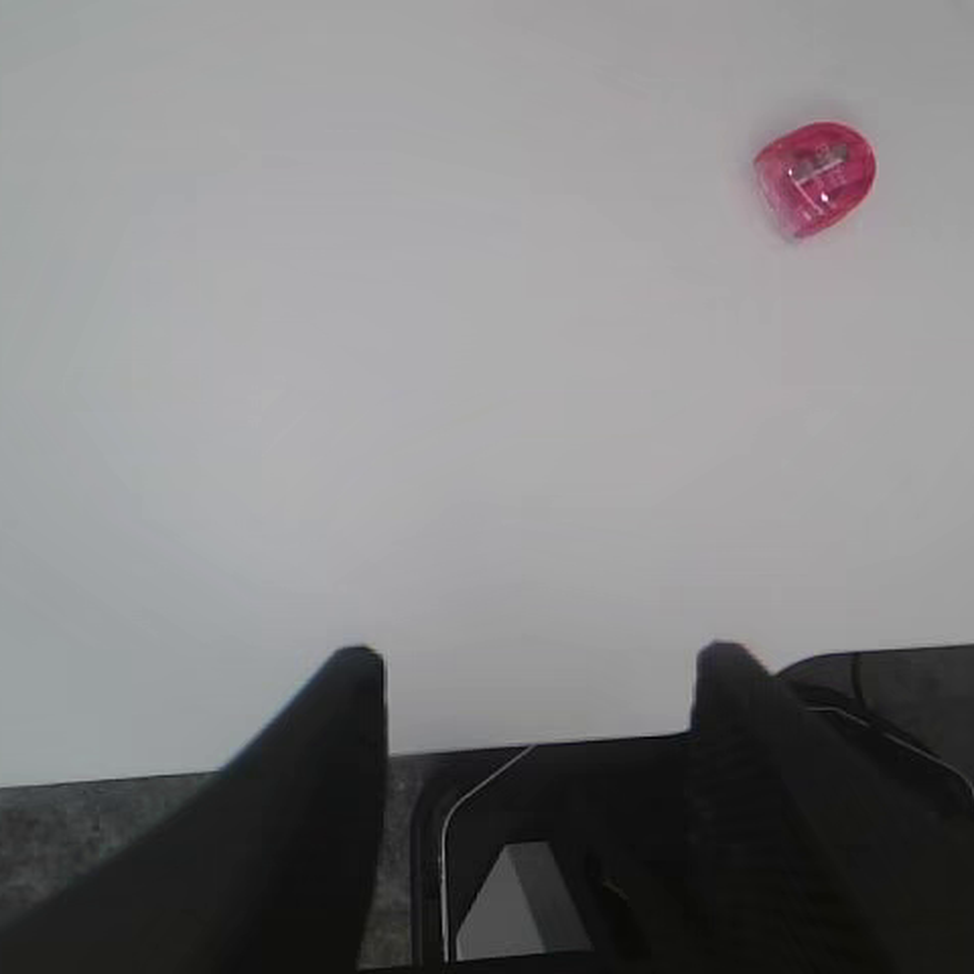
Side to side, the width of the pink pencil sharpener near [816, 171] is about 41 millimetres.
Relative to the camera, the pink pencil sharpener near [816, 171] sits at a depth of 368 millimetres.
